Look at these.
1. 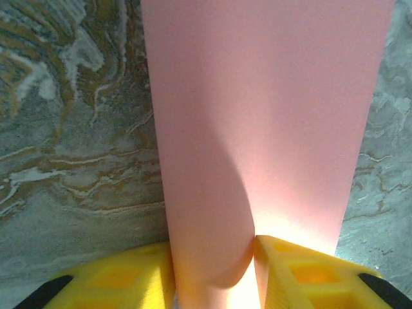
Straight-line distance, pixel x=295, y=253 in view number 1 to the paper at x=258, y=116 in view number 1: 4.2 cm.
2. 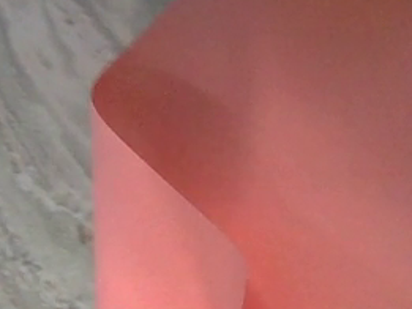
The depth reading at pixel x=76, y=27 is 15.6 cm.
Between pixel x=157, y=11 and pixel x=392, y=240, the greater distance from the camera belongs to pixel x=157, y=11.
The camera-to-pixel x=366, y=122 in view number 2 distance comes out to 10.8 cm.
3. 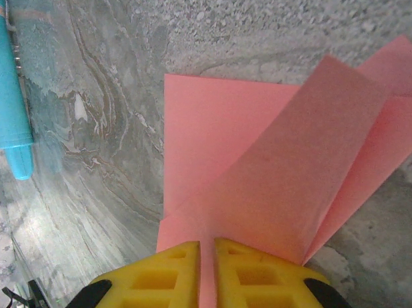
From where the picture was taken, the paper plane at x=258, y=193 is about 7.8 cm away.
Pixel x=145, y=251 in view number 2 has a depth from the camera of 13.4 cm.
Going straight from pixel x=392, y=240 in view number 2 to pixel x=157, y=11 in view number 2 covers 7.4 cm.
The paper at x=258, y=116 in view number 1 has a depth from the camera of 7.8 cm.
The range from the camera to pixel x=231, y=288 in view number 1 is 8.8 cm.
